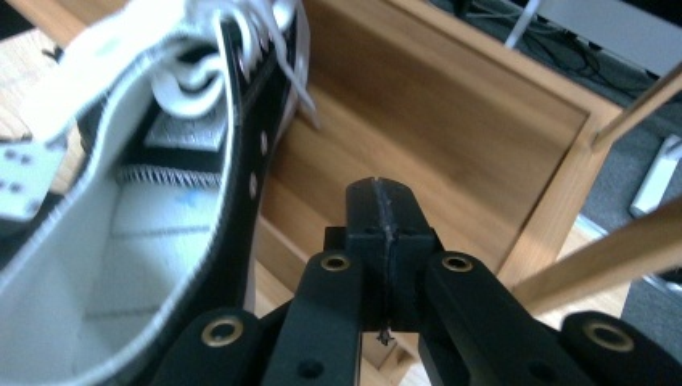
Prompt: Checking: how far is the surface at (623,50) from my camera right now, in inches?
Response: Roughly 53.8in

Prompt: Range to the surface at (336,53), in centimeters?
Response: Roughly 24.4cm

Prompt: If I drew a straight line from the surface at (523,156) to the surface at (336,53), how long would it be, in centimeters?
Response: Roughly 14.1cm

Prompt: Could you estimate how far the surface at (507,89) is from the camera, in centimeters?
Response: Roughly 24.5cm

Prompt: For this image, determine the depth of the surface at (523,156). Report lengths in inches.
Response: Roughly 8.4in

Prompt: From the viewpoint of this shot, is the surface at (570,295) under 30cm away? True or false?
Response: True

